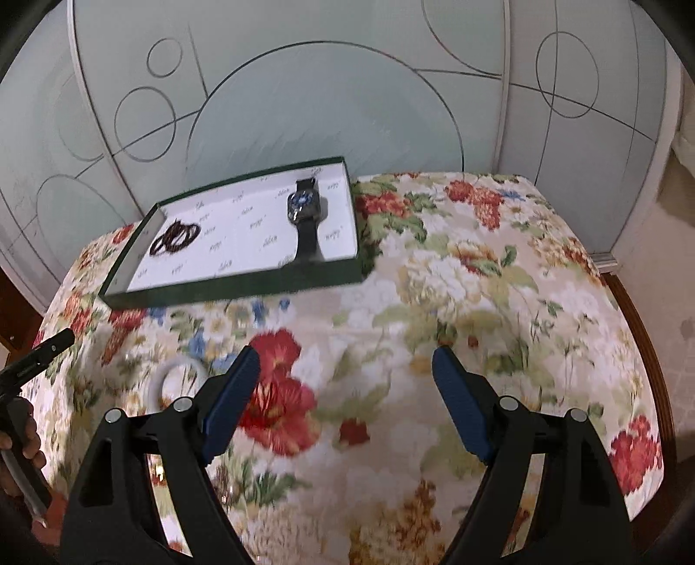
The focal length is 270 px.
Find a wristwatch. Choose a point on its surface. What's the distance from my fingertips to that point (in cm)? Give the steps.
Where the fingertips would meet: pixel (348, 354), depth: about 12.9 cm
Wristwatch: pixel (305, 201), depth: about 29.6 cm
Ahead = object depth - fingertip depth = 29.6 - 12.9 = 16.7 cm
Right of the fingertips: about -4.9 cm
Down from the fingertips: about -12.8 cm
Straight-line distance = sqrt(ahead^2 + right^2 + down^2) = sqrt(16.7^2 + (-4.9)^2 + (-12.8)^2) = 21.6 cm
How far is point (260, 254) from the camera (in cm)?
28.0
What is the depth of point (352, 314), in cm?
21.9
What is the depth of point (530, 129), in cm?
35.1
